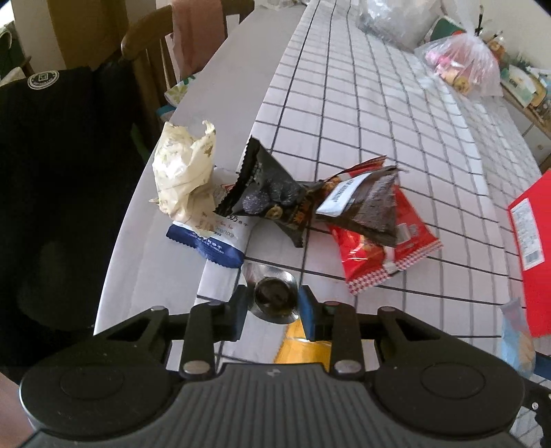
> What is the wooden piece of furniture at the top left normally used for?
Sitting on
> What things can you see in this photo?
There are crumpled wrappers and packets on a table with a grid-patterned cover, a black gripper, a wooden chair, clear plastic bags and a red object at the right edge.
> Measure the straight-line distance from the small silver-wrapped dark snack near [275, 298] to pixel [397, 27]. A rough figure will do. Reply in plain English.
The distance separating the small silver-wrapped dark snack near [275, 298] and pixel [397, 27] is roughly 662 millimetres.
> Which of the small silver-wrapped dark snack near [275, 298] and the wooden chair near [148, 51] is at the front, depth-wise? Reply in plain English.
Comparing the small silver-wrapped dark snack near [275, 298] with the wooden chair near [148, 51], the nearer to the camera is the small silver-wrapped dark snack.
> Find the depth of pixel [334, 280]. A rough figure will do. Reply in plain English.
Pixel [334, 280] lies at roughly 193 millimetres from the camera.
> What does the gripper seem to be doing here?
It seems to be picking up or placing a small wrapped item among the crumpled packets on the table.
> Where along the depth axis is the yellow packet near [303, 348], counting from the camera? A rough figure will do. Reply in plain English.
Relative to the camera, the yellow packet near [303, 348] sits at a depth of 152 millimetres.
